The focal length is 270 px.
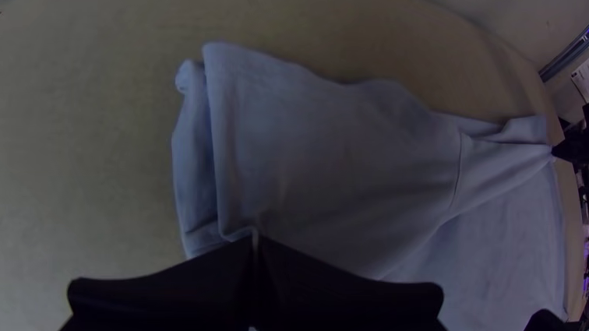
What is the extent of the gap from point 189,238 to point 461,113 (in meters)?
0.306

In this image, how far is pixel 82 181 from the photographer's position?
0.450 ft

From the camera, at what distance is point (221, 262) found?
69 millimetres

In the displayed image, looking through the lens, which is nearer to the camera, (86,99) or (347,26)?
(86,99)

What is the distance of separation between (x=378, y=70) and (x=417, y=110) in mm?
59

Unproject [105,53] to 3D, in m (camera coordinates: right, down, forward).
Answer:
(-0.159, -0.101, 0.176)

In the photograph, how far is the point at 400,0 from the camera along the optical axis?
335 mm

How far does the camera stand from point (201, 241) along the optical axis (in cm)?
13.7

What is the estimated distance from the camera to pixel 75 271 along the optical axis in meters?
0.117

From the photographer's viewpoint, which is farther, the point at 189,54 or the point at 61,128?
the point at 189,54

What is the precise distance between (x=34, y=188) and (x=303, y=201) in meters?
0.190

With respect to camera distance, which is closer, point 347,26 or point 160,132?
point 160,132

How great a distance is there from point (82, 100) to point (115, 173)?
0.075 meters

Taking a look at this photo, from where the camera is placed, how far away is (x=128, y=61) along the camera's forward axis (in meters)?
0.179

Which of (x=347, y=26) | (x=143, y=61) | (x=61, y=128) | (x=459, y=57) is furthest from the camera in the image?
(x=459, y=57)

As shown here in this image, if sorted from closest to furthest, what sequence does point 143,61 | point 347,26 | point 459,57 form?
point 143,61
point 347,26
point 459,57

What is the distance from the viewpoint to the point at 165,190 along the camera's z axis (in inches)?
6.06

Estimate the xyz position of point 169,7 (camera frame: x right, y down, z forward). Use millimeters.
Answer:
(-117, -159, 211)

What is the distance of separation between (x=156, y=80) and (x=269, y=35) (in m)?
0.106

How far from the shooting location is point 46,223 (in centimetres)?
11.9

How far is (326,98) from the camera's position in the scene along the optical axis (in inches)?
7.41

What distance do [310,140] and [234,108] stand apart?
2.07 inches

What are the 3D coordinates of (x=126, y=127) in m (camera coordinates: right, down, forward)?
(-0.115, -0.028, 0.160)
